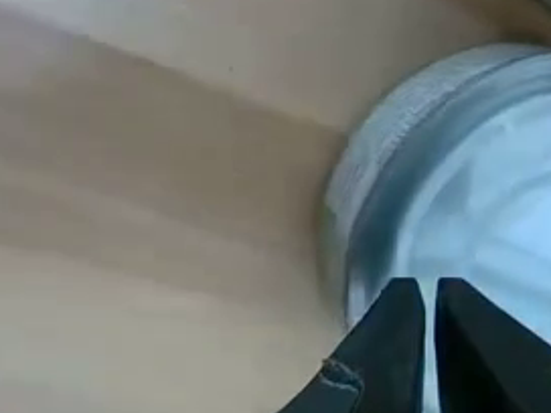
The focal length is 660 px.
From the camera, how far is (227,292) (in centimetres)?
15.3

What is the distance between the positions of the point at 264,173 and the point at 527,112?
0.187ft

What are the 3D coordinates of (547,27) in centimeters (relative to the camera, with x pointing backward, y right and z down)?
(-14.3, 6.2, -4.1)

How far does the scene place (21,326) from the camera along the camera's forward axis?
148mm

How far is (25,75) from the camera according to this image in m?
0.133

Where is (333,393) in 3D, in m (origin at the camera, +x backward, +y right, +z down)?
(-0.067, 0.006, 0.019)

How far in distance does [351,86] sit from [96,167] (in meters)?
0.055

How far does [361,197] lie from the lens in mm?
129

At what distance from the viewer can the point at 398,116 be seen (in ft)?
0.434

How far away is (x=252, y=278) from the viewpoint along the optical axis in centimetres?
15.3

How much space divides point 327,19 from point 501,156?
4.6 cm

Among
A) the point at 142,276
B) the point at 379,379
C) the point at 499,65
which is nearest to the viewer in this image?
the point at 379,379

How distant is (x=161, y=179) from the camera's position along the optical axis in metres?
0.143

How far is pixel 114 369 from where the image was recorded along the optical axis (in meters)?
0.154

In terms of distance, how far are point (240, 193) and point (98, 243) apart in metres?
0.031

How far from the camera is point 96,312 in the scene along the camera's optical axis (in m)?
0.149

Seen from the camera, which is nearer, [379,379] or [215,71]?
[379,379]

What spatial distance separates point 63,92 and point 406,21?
0.071m

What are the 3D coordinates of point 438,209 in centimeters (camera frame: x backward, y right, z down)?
(-12.9, 3.3, 0.1)

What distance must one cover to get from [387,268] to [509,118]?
0.038m

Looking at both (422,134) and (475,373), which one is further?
(422,134)

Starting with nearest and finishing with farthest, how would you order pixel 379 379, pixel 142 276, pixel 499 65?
1. pixel 379 379
2. pixel 499 65
3. pixel 142 276

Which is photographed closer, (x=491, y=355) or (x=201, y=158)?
(x=491, y=355)
